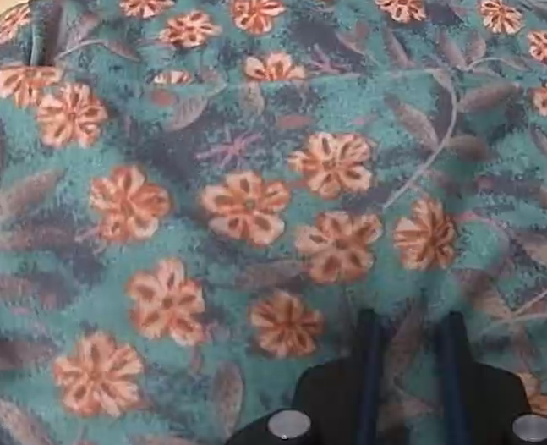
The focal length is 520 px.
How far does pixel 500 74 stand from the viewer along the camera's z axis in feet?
0.533

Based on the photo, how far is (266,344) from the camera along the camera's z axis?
106 mm

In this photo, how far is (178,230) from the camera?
117mm

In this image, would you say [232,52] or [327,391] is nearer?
[327,391]

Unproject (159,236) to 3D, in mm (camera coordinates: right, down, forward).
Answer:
(-26, 3, 115)

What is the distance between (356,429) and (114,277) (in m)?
0.060

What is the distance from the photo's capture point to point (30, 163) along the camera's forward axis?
122 millimetres

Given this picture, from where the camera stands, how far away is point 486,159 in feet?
0.456

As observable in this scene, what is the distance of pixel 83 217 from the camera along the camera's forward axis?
4.59 inches

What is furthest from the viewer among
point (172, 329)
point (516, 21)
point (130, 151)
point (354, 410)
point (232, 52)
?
point (516, 21)

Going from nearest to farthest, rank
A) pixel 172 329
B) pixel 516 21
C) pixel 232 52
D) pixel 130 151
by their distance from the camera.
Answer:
pixel 172 329 → pixel 130 151 → pixel 232 52 → pixel 516 21

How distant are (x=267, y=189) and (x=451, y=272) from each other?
0.048m

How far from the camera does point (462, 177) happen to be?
134 mm

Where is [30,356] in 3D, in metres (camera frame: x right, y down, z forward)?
(-0.051, 0.027, 0.097)

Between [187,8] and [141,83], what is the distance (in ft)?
0.115

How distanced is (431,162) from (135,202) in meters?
0.078

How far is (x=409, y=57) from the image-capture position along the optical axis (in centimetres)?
15.8

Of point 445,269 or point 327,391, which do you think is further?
point 445,269

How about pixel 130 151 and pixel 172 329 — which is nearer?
pixel 172 329

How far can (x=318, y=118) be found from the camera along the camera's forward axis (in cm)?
13.9

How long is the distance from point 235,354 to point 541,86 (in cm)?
14.0

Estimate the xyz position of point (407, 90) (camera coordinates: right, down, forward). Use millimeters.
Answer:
(40, -40, 150)

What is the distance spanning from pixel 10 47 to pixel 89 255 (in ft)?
0.259
